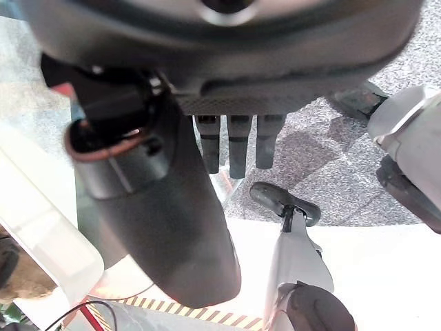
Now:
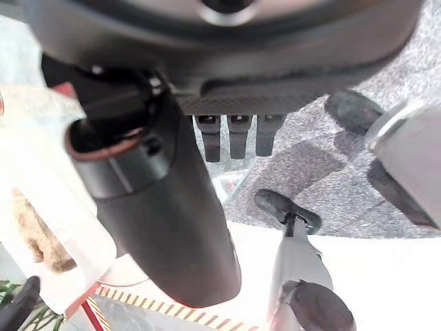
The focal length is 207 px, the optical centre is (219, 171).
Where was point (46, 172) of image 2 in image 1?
[16, 180]
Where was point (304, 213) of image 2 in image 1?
[303, 204]
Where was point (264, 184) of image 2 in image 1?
[259, 176]
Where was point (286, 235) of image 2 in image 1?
[284, 230]
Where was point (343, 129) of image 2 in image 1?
[340, 114]
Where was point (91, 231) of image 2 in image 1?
[72, 243]
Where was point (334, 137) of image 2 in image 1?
[331, 123]
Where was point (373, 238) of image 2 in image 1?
[374, 226]
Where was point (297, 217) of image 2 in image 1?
[295, 209]
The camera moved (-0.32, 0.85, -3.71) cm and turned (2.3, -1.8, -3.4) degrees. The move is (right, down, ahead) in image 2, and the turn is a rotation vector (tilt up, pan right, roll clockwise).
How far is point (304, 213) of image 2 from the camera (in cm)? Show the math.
Same point in image 1: (303, 204)
Lens distortion: small
Without the rotation = (303, 204) rotated by (-2.3, 1.8, 3.4) degrees = (309, 218)
Shift in x = 309 - 304 = 5 px, too small to triangulate
Depth ≈ 61.1 cm
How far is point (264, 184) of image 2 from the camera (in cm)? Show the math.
Same point in image 1: (259, 176)
Lens distortion: small
Without the rotation = (259, 176) rotated by (-2.3, 1.8, 3.4) degrees = (265, 187)
Shift in y = 187 - 184 = 3 px, too small to triangulate
Depth ≈ 65.8 cm
